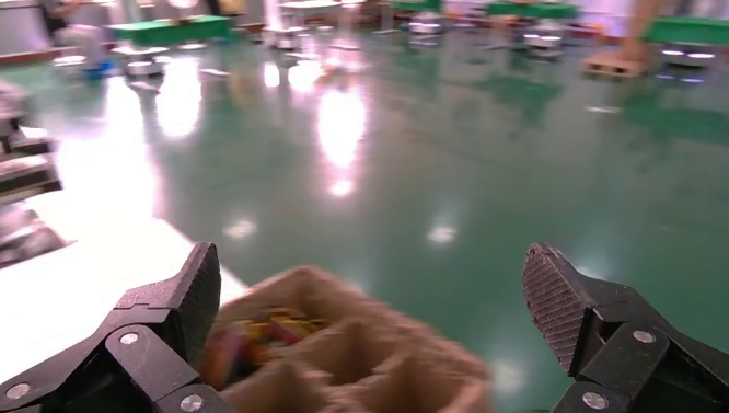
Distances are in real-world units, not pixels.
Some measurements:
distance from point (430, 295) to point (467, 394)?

around 1.819 m

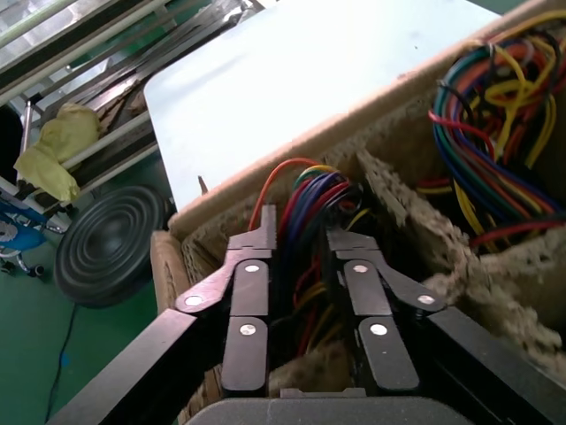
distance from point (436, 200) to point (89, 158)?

around 1.403 m

